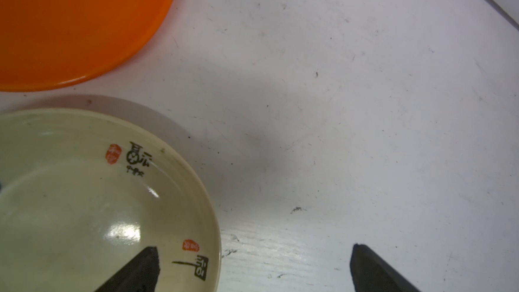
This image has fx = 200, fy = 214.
jaws-to-cream plate seen at (87, 192) translation = 9.2 cm left, 1.7 cm up, 2.3 cm forward
the orange plate seen at (63, 23) alignment move from the tool axis = 9.8 cm left, 9.4 cm up
forward distance from fingertips along the tool axis to the orange plate seen at (63, 23) = 5.3 cm
